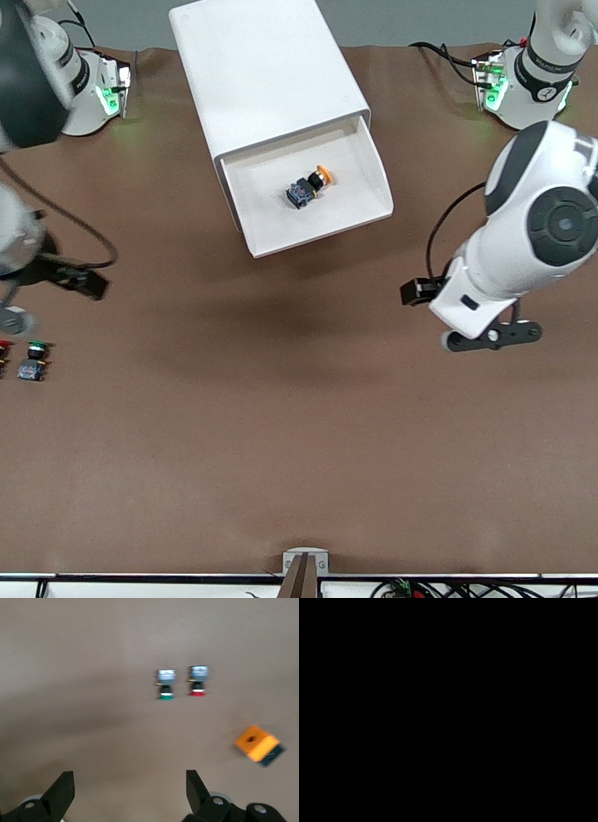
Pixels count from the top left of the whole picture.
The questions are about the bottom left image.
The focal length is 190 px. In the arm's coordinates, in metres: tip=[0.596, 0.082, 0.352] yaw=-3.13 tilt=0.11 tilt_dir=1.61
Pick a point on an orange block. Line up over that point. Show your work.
Orange block: pixel (256, 743)
Going straight down, the gripper lands at: (136, 695)
Offset right in the picture: about 0.308 m
Offset up in the picture: about -0.116 m
Picture right, in the arm's axes = (cos(yaw), sin(yaw)) = (cos(-3.13), sin(-3.13)) = (-1.000, -0.012)
Picture up, in the arm's axes = (-sin(yaw), cos(yaw)) = (0.012, -1.000)
Move = offset right * picture right + offset up * picture up = 0.308 * (-1.000, -0.012) + (-0.116) * (0.012, -1.000) = (-0.309, 0.112) m
Goal = tip + move = (0.596, 0.082) + (-0.309, 0.112) = (0.287, 0.194) m
Length of the move = sqrt((-0.309)^2 + 0.112^2) = 0.329 m
Lined up before moving (within 0.02 m)? 0.329 >= 0.02, so no
